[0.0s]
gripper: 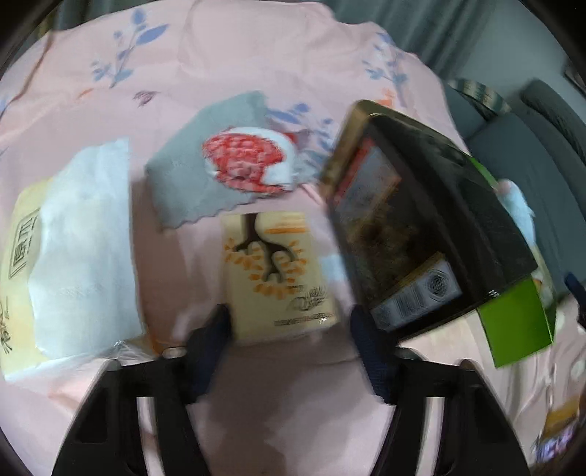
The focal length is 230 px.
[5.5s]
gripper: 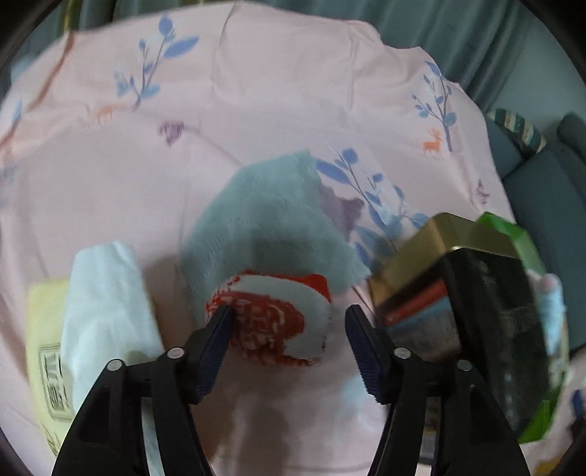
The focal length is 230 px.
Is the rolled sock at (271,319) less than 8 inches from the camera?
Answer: yes
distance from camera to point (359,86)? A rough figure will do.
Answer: 13 inches
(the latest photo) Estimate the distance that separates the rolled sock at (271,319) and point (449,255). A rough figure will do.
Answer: 4 inches
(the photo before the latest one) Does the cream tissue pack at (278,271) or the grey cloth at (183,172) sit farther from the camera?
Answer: the grey cloth
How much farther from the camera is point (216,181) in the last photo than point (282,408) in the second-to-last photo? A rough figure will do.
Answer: 4 inches
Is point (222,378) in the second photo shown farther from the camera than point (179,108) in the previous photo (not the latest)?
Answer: no
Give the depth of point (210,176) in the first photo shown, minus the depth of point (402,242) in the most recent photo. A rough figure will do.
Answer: -2 inches
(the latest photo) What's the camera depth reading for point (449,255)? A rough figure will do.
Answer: 4 inches
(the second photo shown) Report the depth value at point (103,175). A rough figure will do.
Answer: 7 inches
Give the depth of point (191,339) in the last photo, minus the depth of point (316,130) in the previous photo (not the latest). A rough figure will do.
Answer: -7 inches
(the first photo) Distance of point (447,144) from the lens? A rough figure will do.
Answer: 5 inches
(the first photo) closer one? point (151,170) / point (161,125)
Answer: point (151,170)
